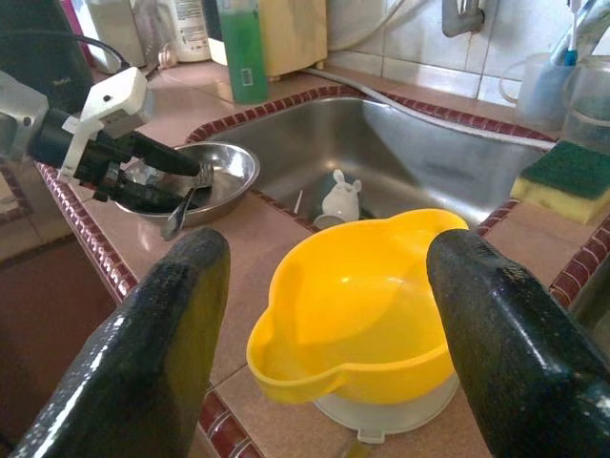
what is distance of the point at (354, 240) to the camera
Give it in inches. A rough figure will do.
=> 10
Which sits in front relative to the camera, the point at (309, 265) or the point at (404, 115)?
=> point at (309, 265)
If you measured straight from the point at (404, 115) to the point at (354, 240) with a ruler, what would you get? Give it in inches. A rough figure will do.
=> 17
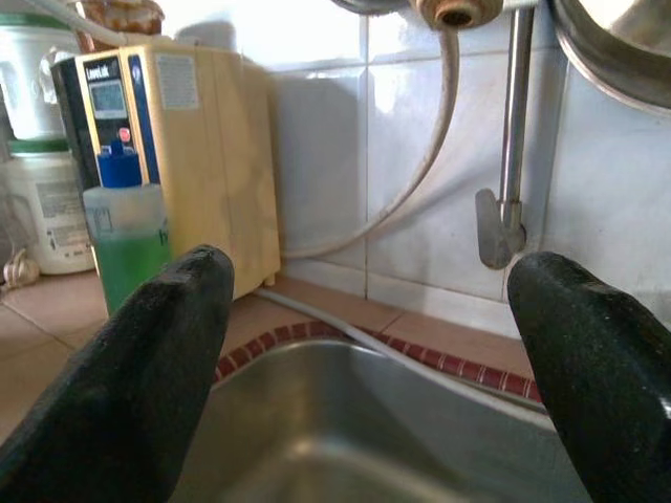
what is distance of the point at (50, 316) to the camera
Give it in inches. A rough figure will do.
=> 20
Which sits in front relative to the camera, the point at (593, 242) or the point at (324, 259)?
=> point at (593, 242)
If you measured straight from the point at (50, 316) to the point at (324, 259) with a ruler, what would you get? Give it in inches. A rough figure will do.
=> 13
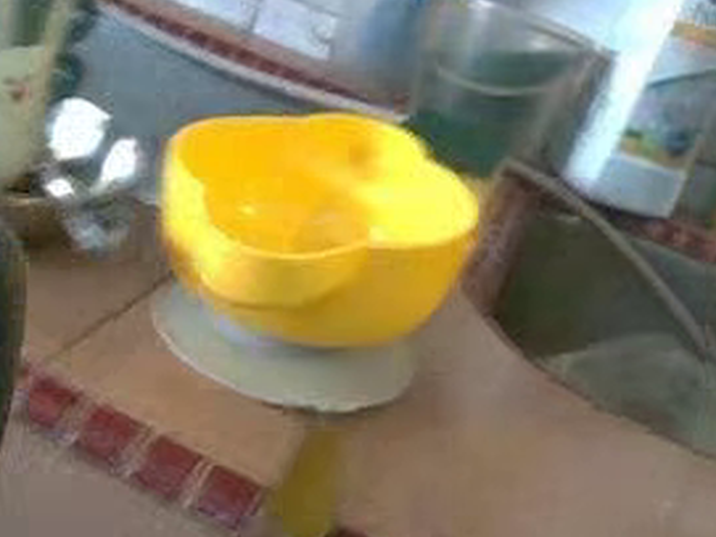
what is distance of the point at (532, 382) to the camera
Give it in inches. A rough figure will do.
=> 17
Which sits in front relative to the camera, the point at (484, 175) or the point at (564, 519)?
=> point at (564, 519)
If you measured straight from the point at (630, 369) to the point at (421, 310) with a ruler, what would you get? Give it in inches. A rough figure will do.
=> 14
